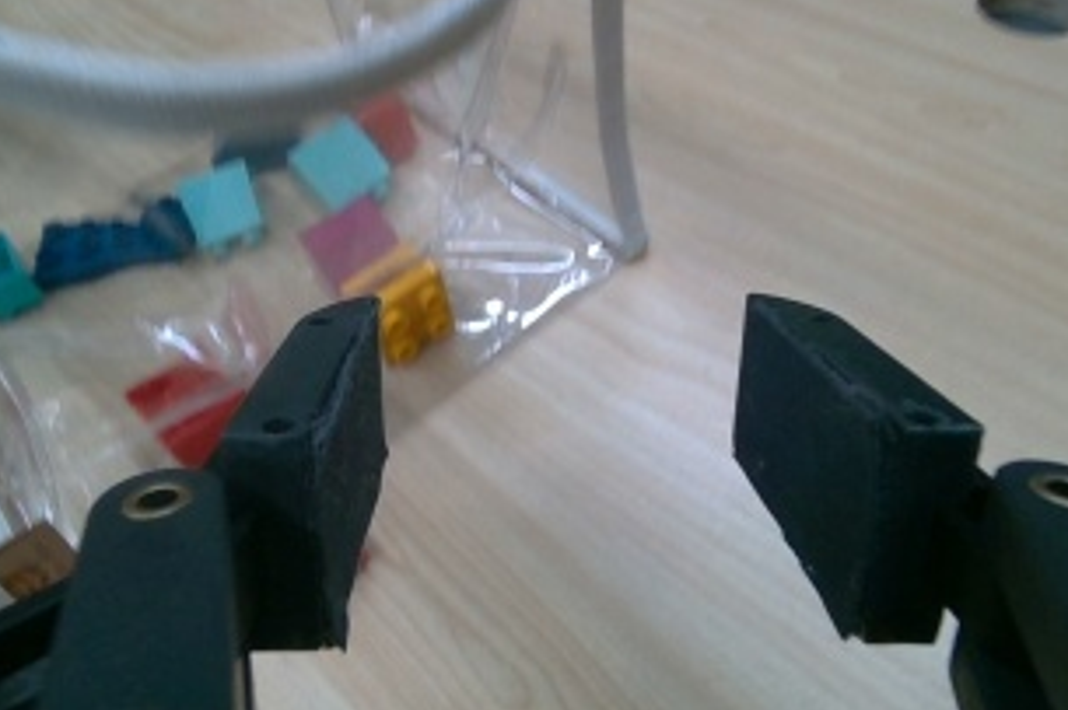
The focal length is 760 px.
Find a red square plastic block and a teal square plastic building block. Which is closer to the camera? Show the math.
Red square plastic block: pixel (169, 389), depth ≈ 26.4 cm
Teal square plastic building block: pixel (215, 194), depth ≈ 34.0 cm
Comparison: 26.4 < 34.0
Answer: red square plastic block
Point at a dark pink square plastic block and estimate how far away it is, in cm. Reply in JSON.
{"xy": [351, 236], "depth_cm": 28.6}
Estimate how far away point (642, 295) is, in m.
0.291
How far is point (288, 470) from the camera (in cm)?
7.0
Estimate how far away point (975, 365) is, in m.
0.258
